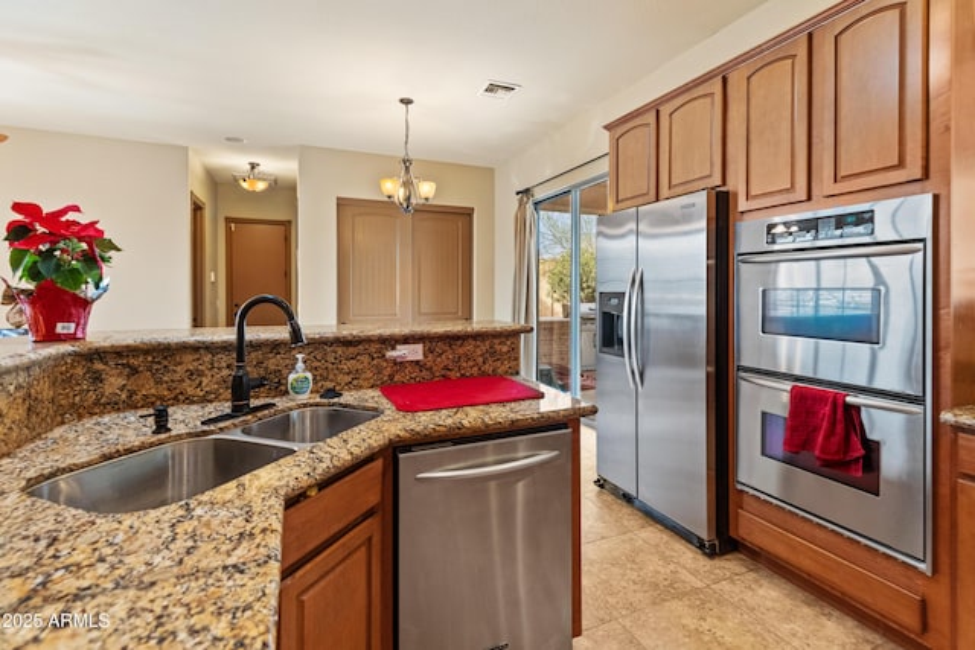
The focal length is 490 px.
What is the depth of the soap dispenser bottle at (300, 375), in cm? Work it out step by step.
Edges: (300, 353), (300, 398)
Real size ~ 15.5 cm
Size in the image = 398 - 353 = 45 px
Distance = focal length * real size / size in the image = 490 * 15.5 / 45 = 168.8 cm
